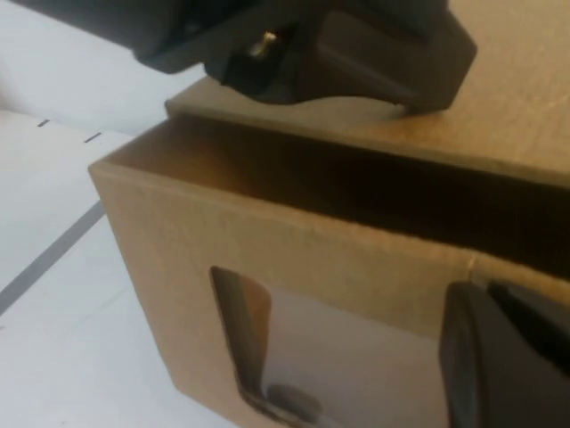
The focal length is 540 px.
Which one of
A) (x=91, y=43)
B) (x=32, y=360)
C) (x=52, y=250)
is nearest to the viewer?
(x=32, y=360)

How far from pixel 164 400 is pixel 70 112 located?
69.7cm

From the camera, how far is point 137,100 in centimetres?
85.8

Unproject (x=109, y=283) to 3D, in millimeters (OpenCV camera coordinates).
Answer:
(-185, 69, 593)

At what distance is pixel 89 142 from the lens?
919 mm

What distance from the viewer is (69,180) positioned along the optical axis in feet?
2.667

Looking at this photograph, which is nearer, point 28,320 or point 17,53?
point 28,320

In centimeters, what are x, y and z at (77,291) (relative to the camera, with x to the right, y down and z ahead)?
(-21.9, 7.8, 59.1)

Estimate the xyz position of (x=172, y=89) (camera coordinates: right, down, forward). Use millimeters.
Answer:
(-156, -193, 797)

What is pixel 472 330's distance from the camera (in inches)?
3.22

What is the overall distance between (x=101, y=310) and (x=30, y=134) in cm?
56.8

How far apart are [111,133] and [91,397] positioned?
22.42 inches

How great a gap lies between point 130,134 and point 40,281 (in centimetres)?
37.1

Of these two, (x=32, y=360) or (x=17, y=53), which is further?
(x=17, y=53)

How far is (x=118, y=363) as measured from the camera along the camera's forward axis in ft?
1.622

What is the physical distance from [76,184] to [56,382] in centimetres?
38.1

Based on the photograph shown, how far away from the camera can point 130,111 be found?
2.896 feet

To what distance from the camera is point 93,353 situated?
1.672ft

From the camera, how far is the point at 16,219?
2.430 feet

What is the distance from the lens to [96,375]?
19.18 inches

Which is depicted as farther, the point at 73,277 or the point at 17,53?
the point at 17,53

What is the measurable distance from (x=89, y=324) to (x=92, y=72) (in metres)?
0.498

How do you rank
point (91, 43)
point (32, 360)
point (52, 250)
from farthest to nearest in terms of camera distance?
1. point (91, 43)
2. point (52, 250)
3. point (32, 360)
